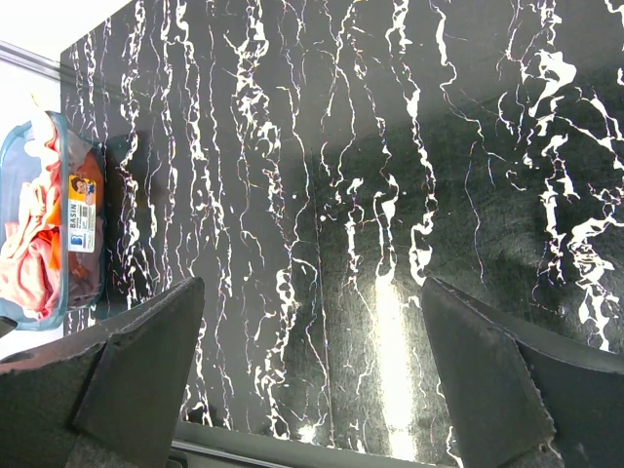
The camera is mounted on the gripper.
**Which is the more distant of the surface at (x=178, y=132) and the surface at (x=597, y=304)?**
The surface at (x=178, y=132)

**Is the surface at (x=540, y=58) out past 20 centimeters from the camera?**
Yep

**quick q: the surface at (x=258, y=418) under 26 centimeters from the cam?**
Nope

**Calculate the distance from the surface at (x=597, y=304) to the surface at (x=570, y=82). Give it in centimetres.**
18.7 centimeters

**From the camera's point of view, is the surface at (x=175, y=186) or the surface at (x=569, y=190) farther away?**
The surface at (x=175, y=186)

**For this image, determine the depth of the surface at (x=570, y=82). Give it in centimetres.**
32.0 centimeters

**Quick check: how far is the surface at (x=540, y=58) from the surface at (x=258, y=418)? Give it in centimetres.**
49.2 centimeters

